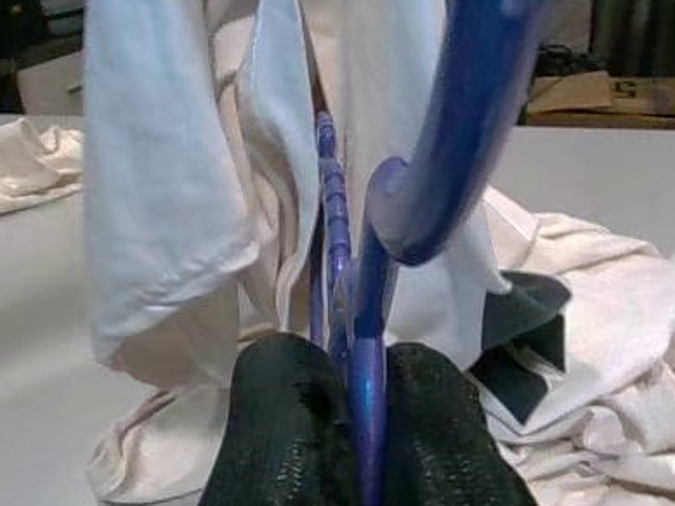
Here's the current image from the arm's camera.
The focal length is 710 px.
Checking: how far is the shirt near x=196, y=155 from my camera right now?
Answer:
8.0 in
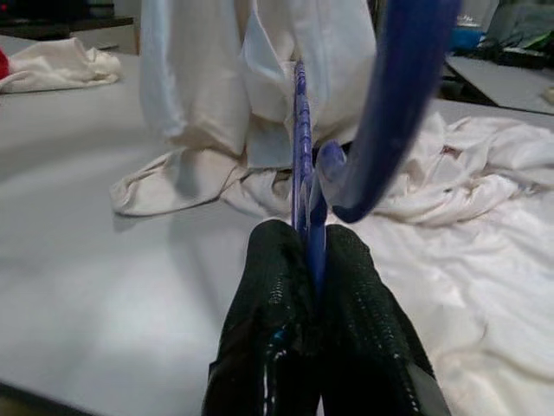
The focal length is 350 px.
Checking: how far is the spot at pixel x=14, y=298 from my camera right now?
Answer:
8.3 in
